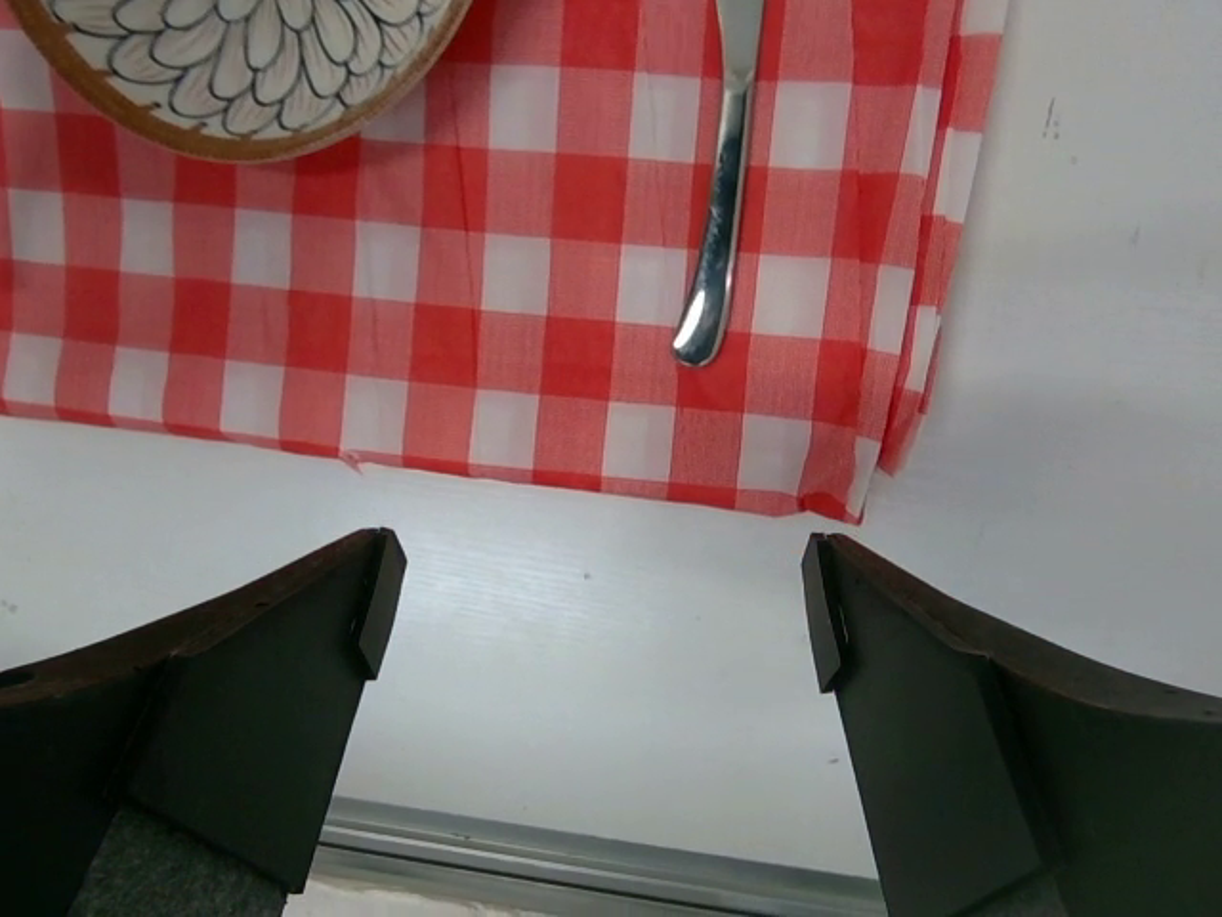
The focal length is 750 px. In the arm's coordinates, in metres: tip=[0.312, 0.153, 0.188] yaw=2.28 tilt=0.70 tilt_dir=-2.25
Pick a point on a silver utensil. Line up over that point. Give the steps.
Silver utensil: at (707, 314)
Going straight down, the gripper lands at: (679, 426)
Offset right in the picture ≈ 0.011 m
Offset up in the picture ≈ 0.046 m
Picture right, in the arm's axes = (cos(yaw), sin(yaw)) = (cos(2.28), sin(2.28)) = (-0.651, 0.759)
Picture up, in the arm's axes = (-sin(yaw), cos(yaw)) = (-0.759, -0.651)
Move = offset right × picture right + offset up × picture up = 0.011 × (-0.651, 0.759) + 0.046 × (-0.759, -0.651) = (-0.042, -0.022) m
New position = tip + move = (0.312, 0.153) + (-0.042, -0.022) = (0.270, 0.131) m
Distance to move = √((-0.042)² + (-0.022)²) = 0.047 m
Lined up before moving (within 0.02 m)? 0.047 ≥ 0.02, so no
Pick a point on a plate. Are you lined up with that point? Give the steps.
Plate: at (235, 81)
Going straight down, the gripper lands at: (679, 426)
Offset right in the picture ≈ -0.179 m
Offset up in the picture ≈ 0.139 m
Picture right, in the arm's axes = (cos(yaw), sin(yaw)) = (cos(2.28), sin(2.28)) = (-0.651, 0.759)
Picture up, in the arm's axes = (-sin(yaw), cos(yaw)) = (-0.759, -0.651)
Move = offset right × picture right + offset up × picture up = -0.179 × (-0.651, 0.759) + 0.139 × (-0.759, -0.651) = (0.011, -0.226) m
New position = tip + move = (0.312, 0.153) + (0.011, -0.226) = (0.323, -0.073) m
Distance to move = √(0.011² + (-0.226)²) = 0.226 m
Lined up (within 0.02 m)? 0.226 ≥ 0.02, so no
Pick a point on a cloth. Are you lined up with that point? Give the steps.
Cloth: at (447, 291)
Going straight down, the gripper lands at: (679, 426)
Offset right in the picture ≈ -0.096 m
Offset up in the picture ≈ 0.055 m
Picture right, in the arm's axes = (cos(yaw), sin(yaw)) = (cos(2.28), sin(2.28)) = (-0.651, 0.759)
Picture up, in the arm's axes = (-sin(yaw), cos(yaw)) = (-0.759, -0.651)
Move = offset right × picture right + offset up × picture up = -0.096 × (-0.651, 0.759) + 0.055 × (-0.759, -0.651) = (0.021, -0.109) m
New position = tip + move = (0.312, 0.153) + (0.021, -0.109) = (0.333, 0.044) m
Distance to move = √(0.021² + (-0.109)²) = 0.111 m
Lined up (within 0.02 m)? 0.111 ≥ 0.02, so no
